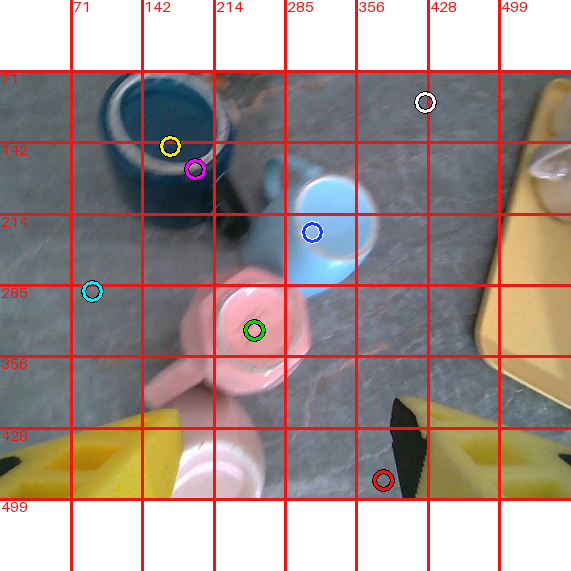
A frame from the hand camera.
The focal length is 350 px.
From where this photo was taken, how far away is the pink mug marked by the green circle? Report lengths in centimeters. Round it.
19 cm
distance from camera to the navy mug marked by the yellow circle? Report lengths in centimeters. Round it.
21 cm
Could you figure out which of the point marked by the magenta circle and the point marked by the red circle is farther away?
The point marked by the red circle
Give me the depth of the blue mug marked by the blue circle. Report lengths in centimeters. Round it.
21 cm
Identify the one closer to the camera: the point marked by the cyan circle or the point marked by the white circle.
The point marked by the cyan circle
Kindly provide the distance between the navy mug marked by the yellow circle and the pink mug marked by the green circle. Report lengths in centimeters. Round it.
12 cm
